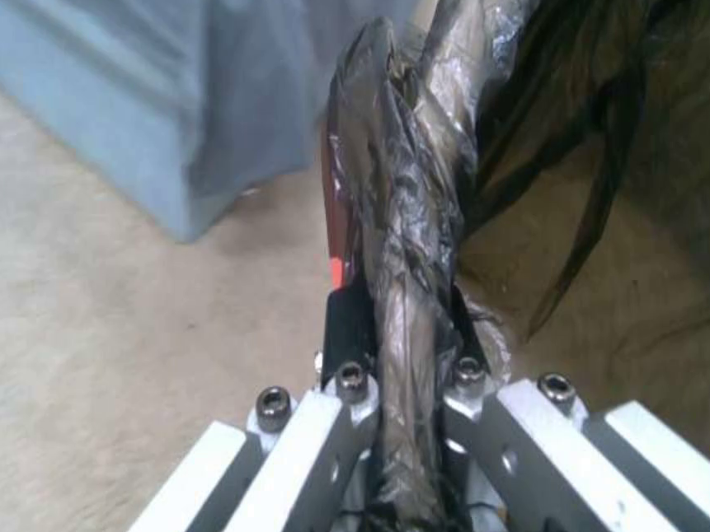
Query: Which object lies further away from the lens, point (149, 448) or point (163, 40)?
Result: point (149, 448)
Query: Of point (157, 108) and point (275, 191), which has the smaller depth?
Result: point (157, 108)
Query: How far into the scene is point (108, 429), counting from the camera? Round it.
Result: approximately 38 centimetres
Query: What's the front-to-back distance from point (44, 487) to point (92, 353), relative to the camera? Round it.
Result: approximately 7 centimetres
